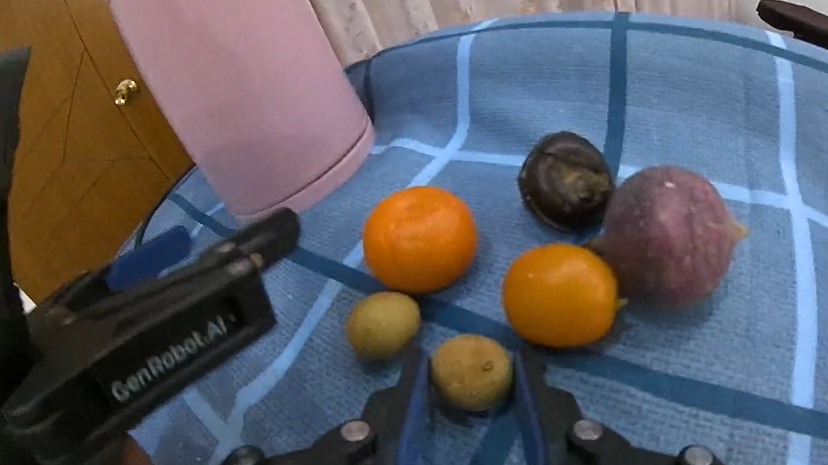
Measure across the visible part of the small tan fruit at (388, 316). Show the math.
Real span ≈ 3.0 cm
Edge pixels: (354, 351), (409, 296)
Span in pixels = √((409 − 354)² + (351 − 296)²) = 78 px
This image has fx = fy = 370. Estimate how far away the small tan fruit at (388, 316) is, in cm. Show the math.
Distance = focal length × real span ÷ span in pixels = 370 × 3.0 ÷ 78 = 14.2 cm
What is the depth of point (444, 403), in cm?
12.6
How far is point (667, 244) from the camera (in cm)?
9.8
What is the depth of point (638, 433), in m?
0.100
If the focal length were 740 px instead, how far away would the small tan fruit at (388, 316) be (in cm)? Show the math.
Distance = focal length × real span ÷ span in pixels = 740 × 3.0 ÷ 78 = 28.5 cm
